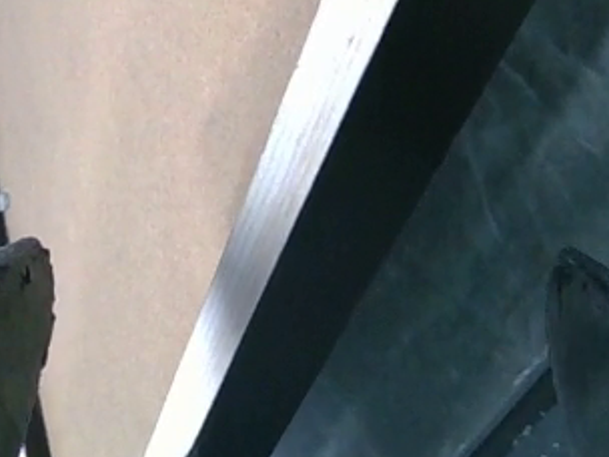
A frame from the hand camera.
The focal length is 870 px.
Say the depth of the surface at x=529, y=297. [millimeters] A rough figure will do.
245 mm
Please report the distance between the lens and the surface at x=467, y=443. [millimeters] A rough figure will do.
276 mm
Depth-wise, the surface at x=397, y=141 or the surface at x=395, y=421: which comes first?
the surface at x=397, y=141
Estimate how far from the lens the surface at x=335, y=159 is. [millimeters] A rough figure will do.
120 mm
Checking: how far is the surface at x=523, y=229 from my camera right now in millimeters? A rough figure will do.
242 mm
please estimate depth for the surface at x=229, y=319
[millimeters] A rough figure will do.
149 mm
